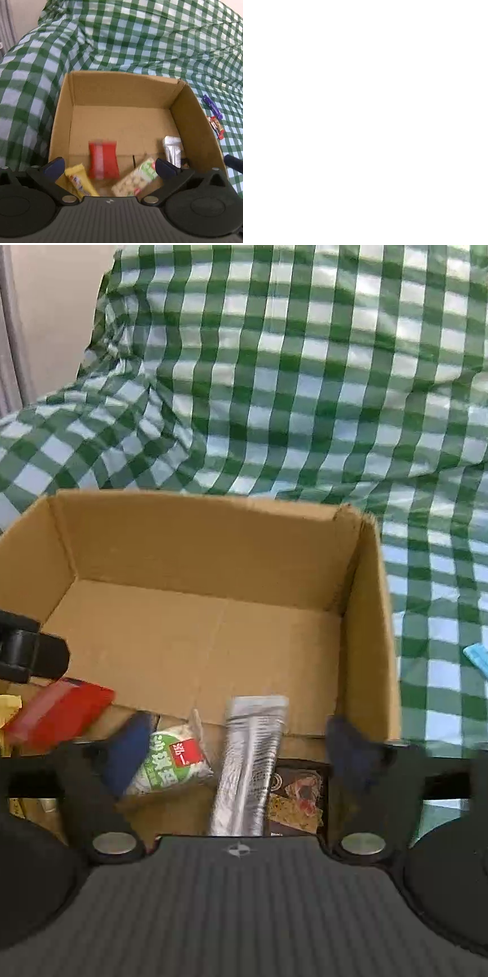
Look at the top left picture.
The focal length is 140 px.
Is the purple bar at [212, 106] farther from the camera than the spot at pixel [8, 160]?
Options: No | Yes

Yes

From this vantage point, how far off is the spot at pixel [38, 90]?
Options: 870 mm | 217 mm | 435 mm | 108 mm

217 mm

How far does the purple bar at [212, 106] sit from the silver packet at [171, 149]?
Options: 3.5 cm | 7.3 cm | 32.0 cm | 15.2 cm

32.0 cm

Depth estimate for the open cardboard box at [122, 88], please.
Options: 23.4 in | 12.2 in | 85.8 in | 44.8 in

12.2 in

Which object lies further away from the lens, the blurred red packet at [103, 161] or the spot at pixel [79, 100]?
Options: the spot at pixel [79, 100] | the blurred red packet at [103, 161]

the spot at pixel [79, 100]

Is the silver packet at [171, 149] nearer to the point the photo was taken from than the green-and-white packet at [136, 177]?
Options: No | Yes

No

